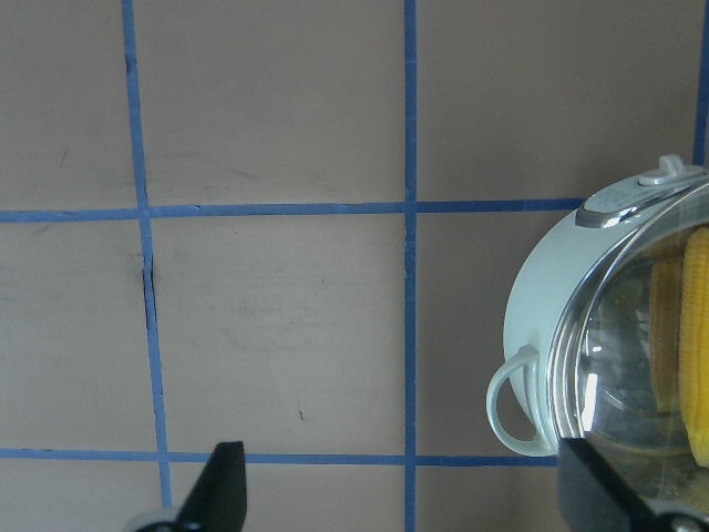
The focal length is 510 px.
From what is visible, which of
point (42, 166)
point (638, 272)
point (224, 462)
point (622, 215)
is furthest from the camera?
point (42, 166)

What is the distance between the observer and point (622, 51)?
1.373 feet

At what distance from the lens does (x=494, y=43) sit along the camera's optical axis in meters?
0.424

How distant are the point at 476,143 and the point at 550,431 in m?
0.237

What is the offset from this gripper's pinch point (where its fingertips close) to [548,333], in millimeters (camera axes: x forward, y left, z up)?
(176, -112, 14)

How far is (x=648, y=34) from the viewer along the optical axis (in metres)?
0.415

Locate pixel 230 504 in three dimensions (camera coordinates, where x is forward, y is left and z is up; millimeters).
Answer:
(130, 33, -61)

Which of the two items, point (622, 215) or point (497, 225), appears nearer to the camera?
point (622, 215)

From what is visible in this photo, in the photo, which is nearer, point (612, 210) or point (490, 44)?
point (612, 210)

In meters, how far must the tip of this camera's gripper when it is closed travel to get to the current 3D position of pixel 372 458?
0.351

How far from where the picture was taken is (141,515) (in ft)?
1.688

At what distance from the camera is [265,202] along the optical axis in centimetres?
45.7

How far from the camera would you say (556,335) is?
12.95 inches

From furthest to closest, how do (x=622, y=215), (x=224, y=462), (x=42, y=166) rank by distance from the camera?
1. (x=42, y=166)
2. (x=622, y=215)
3. (x=224, y=462)

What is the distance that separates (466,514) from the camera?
1.612 ft

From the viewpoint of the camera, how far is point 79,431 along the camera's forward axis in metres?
0.504

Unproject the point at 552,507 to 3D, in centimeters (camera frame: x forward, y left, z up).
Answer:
(48.5, -18.3, -22.9)

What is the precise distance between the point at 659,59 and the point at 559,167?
0.116 m

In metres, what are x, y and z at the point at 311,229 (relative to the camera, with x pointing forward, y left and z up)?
(0.458, 0.042, 0.031)

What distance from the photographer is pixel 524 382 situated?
36.5 cm

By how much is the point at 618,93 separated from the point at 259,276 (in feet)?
1.130

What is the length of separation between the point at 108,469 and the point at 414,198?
0.401m

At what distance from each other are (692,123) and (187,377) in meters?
0.498

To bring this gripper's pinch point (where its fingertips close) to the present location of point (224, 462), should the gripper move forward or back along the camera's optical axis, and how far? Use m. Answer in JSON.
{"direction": "back", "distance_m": 0.029}

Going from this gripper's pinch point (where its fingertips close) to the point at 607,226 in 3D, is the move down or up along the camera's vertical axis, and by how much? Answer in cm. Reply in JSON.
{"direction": "up", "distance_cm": 8.4}

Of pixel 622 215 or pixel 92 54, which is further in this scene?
pixel 92 54

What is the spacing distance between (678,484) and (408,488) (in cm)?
22.7
